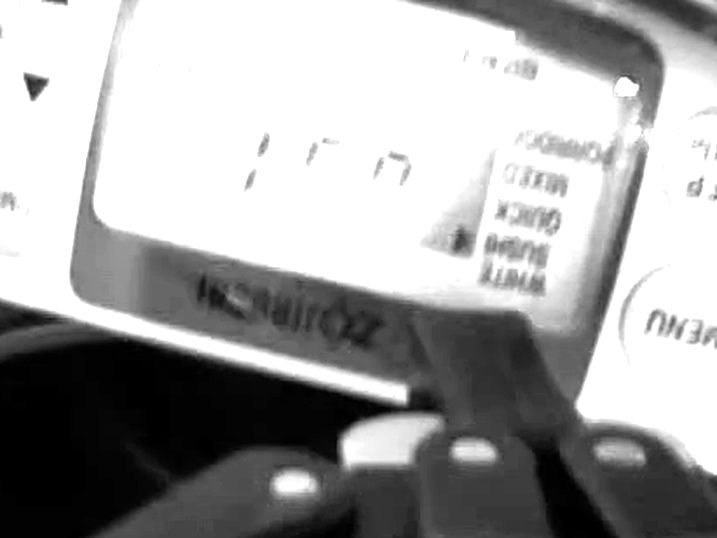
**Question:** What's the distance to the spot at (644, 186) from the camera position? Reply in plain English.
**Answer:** 19.5 centimeters or so.

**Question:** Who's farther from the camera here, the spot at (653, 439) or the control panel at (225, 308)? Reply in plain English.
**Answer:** The control panel at (225, 308) sits farther back.

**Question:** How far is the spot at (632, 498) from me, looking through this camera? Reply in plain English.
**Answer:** 12.3 centimeters.

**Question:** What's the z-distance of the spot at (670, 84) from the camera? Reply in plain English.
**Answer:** Its depth is about 19.3 centimeters.

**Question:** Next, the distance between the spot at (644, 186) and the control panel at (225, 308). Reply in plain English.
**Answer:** Approximately 6.5 centimeters.

